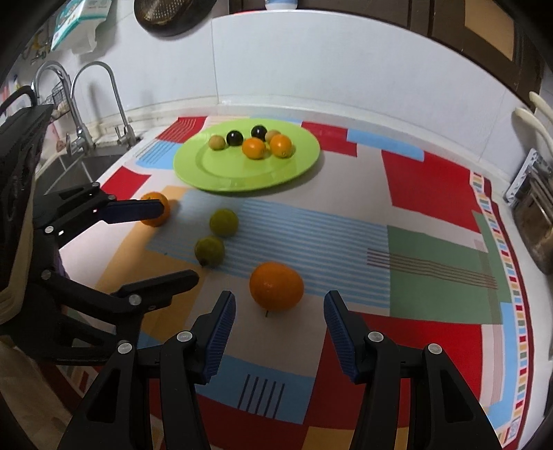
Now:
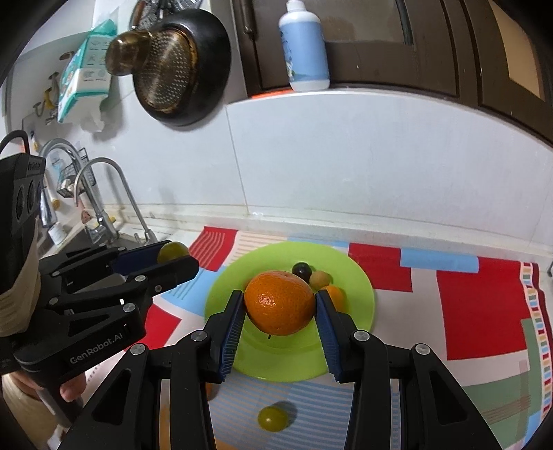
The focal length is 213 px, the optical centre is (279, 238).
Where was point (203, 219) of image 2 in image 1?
[178, 111]
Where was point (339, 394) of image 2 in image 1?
[287, 210]
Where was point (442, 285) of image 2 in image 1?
[386, 161]
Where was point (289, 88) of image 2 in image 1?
[264, 9]
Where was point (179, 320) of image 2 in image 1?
[147, 176]
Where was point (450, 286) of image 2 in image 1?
[395, 163]
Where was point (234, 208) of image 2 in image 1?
[207, 99]
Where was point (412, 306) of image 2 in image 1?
[355, 165]
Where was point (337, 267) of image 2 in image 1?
[289, 132]
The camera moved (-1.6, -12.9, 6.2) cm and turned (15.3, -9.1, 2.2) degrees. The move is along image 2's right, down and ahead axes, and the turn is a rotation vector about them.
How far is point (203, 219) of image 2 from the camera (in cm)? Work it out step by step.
In image 1: (178, 111)
Lens distortion: too large to triangulate
Depth by eye ≈ 43.2 cm
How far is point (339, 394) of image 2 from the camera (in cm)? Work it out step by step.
In image 1: (287, 210)
Lens distortion: too large to triangulate
Depth by eye ≈ 17.0 cm
